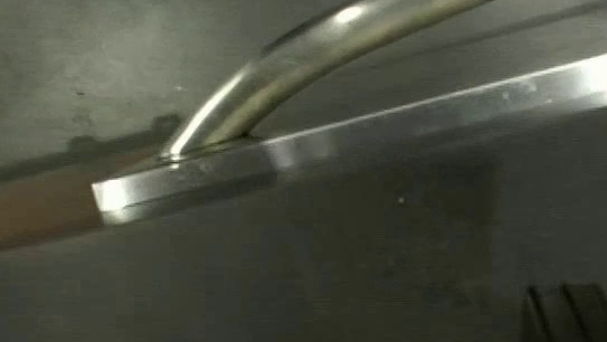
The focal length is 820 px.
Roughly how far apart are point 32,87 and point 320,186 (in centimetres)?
97.3

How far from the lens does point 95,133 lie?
118.4cm

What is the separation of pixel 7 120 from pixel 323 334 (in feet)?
3.255

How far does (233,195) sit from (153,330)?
0.189ft

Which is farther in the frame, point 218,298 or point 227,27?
point 227,27

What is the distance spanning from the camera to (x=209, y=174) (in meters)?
0.324

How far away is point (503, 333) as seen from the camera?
0.288 metres

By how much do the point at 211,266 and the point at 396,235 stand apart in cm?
6.6

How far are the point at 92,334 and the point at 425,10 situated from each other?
190mm

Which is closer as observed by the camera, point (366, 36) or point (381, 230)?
point (381, 230)

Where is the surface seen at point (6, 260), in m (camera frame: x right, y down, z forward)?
(-0.103, 0.033, 0.306)

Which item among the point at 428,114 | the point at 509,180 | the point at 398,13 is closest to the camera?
the point at 509,180

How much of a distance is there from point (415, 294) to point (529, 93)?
0.087 meters

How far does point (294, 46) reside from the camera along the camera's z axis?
367 mm

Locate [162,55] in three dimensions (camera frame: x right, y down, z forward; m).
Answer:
(-0.183, -0.152, 1.154)

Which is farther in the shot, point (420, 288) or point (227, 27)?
point (227, 27)

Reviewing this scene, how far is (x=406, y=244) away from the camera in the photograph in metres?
0.286

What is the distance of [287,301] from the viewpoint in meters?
0.295

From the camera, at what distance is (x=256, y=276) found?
0.295 metres

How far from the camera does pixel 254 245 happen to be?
0.962 feet

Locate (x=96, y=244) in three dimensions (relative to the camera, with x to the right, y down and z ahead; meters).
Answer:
(-0.072, 0.026, 0.300)

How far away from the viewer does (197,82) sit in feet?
3.787

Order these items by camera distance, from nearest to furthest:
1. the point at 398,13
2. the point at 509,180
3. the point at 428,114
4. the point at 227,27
the point at 509,180 < the point at 428,114 < the point at 398,13 < the point at 227,27
